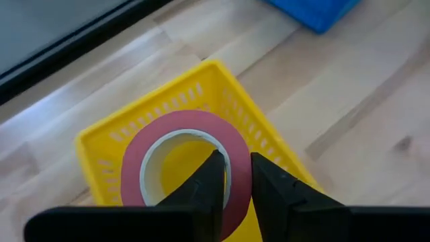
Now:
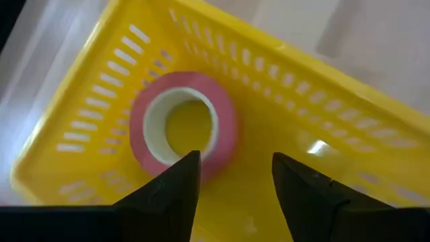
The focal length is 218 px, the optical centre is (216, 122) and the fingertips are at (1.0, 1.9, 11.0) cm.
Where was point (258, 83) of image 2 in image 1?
[252, 146]
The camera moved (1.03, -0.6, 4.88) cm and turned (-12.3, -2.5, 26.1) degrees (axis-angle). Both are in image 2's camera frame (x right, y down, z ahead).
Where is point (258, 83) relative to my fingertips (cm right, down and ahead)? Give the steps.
Match in image 1: (252, 146)
Lens distortion: small
Corrected for the turn = (252, 146) rotated by (12.3, 2.5, -26.1) degrees = (258, 80)
Parallax in y = 80 − 83 = -3 px, too small to triangulate
Estimated depth ≈ 11.9 cm
Right of the camera = (x − centre x) × depth ÷ focal length = (258 − 216) × 11.9 ÷ 218 = 2.3 cm
Down from the camera = (y − centre y) × depth ÷ focal length = (83 − 122) × 11.9 ÷ 218 = -2.1 cm
From the fingertips = (right, down, depth) − fingertips = (2.3, -2.1, 11.9) − (1.0, 1.9, 11.0) = (1.3, -4.0, 0.9) cm
Would the fingertips close on that exact spot? no
